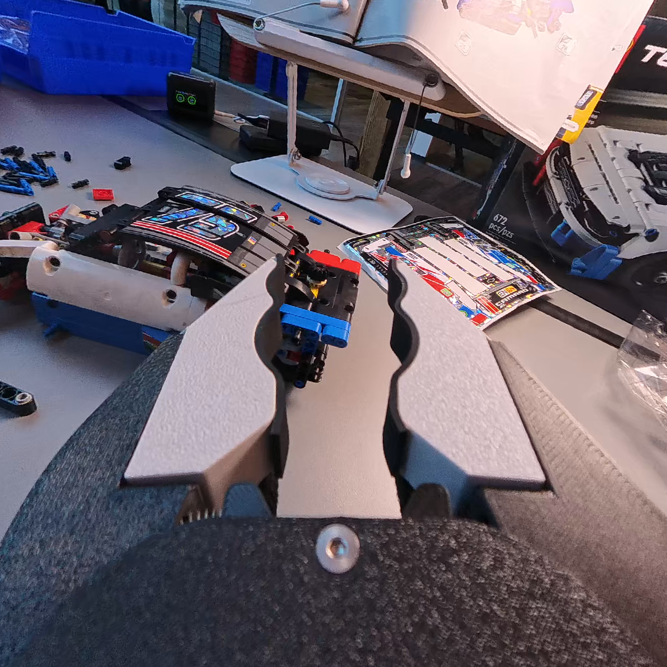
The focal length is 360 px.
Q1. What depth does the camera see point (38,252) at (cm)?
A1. 19.3

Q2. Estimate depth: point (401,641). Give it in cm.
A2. 4.6

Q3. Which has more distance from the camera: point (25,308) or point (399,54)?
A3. point (399,54)

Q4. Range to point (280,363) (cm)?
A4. 23.1

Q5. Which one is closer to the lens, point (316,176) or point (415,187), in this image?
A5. point (316,176)

